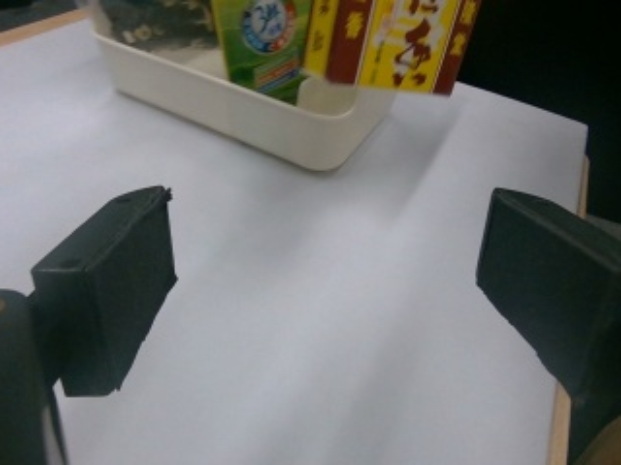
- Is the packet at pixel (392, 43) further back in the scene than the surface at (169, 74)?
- no
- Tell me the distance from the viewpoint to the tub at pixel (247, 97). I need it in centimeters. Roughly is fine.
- 27 centimeters
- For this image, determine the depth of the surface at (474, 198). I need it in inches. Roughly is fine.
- 12 inches
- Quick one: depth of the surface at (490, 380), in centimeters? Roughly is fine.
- 21 centimeters
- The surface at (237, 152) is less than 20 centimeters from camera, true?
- no
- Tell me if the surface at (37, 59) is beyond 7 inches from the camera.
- yes
